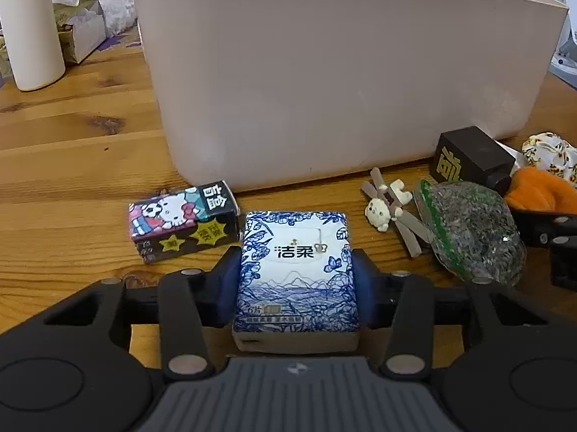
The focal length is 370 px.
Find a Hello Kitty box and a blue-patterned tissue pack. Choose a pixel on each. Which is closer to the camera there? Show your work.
Hello Kitty box: at (193, 219), depth ≈ 16.0 cm
Blue-patterned tissue pack: at (295, 297), depth ≈ 12.7 cm
Compare the depths: 12.7 < 16.0
Closer: blue-patterned tissue pack
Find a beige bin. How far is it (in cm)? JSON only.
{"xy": [292, 64], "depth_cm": 15.5}
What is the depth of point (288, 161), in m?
0.193
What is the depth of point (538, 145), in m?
0.205
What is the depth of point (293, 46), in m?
0.149
